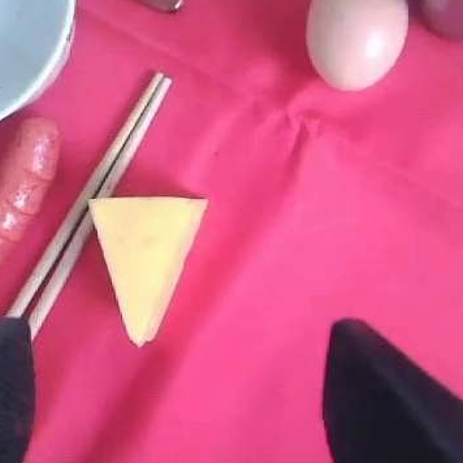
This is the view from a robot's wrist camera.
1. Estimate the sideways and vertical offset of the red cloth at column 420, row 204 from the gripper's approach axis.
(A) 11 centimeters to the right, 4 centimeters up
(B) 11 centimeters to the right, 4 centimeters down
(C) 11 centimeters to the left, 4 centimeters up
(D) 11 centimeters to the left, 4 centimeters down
(B) 11 centimeters to the right, 4 centimeters down
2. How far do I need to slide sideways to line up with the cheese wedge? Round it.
1 centimeter to the left
